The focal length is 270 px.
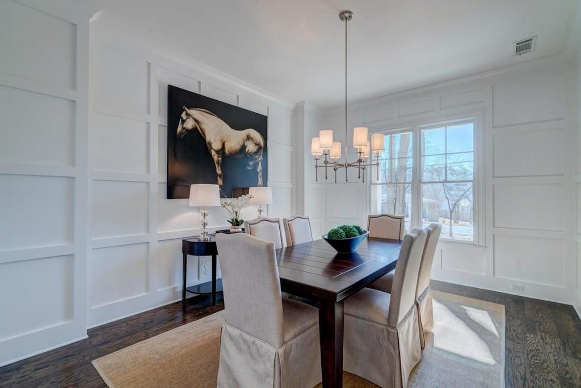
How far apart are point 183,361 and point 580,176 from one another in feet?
13.8

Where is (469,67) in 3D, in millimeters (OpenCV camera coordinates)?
(2320, -1629, 3504)

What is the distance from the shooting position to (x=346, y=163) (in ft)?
9.09

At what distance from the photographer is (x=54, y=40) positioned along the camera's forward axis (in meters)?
2.27

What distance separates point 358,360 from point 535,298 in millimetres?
2877

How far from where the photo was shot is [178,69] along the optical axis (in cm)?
323

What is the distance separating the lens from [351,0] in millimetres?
2289

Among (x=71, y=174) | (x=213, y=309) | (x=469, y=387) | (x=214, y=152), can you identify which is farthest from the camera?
(x=214, y=152)

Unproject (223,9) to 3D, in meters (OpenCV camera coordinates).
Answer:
(-0.59, -1.63, 2.39)

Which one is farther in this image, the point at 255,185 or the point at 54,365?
the point at 255,185

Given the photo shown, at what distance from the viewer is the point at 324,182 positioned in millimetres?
5277

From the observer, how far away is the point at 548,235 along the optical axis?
325cm

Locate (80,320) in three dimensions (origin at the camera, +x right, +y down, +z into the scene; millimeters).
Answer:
(-1826, 1094, 2354)

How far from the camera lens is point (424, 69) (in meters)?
3.54

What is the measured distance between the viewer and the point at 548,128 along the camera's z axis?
3271 mm

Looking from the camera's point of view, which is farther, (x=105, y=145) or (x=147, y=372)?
(x=105, y=145)

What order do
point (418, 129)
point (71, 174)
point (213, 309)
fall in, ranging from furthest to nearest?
point (418, 129)
point (213, 309)
point (71, 174)

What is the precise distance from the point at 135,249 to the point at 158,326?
2.75ft

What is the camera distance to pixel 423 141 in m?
4.23

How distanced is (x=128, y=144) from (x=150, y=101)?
0.55 metres

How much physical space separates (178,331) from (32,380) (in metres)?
0.97

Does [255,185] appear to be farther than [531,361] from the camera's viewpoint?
Yes

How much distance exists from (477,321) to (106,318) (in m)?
3.65
